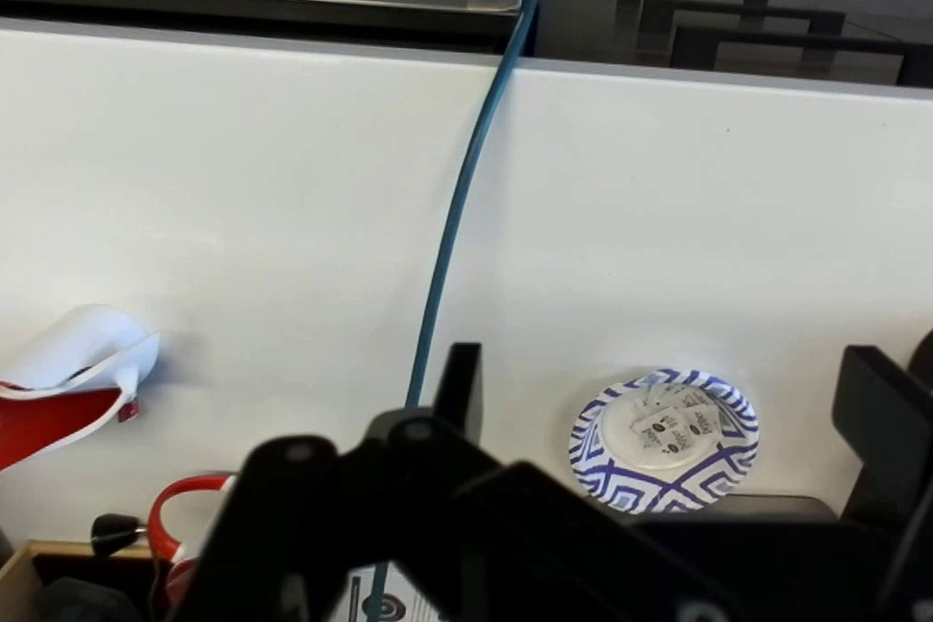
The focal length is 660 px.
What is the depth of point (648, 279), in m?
0.490
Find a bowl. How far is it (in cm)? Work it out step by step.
Location: (642, 491)
Edges: (569, 446), (758, 434)
Size in the image = √((758 − 569)² + (446 − 434)²) = 189 px
Actual size ≈ 14.8 cm
Depth = focal length × actual size ÷ size in the image = 660 × 14.8 ÷ 189 = 51.7 cm
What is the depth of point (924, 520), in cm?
8.7
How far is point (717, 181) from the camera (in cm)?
45.1
